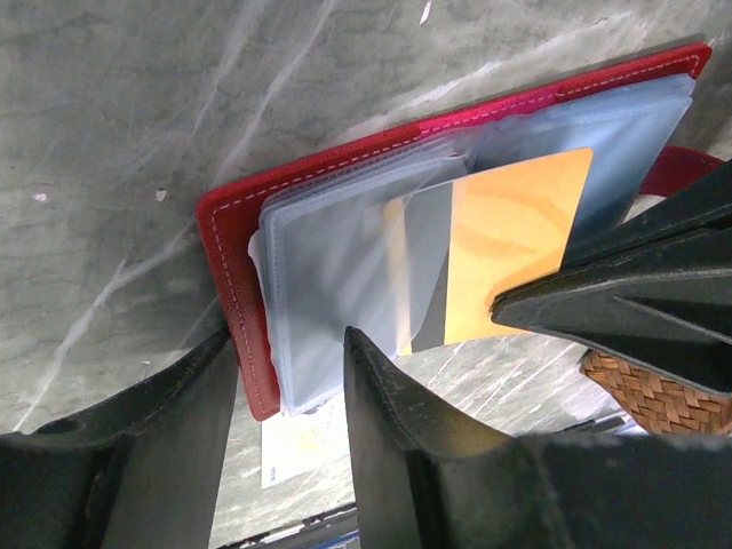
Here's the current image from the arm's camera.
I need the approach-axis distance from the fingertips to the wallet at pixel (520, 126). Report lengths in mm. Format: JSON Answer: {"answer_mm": 32}
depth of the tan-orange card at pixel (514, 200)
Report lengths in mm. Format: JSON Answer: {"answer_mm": 133}
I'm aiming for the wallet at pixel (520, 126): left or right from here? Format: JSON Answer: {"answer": "right"}
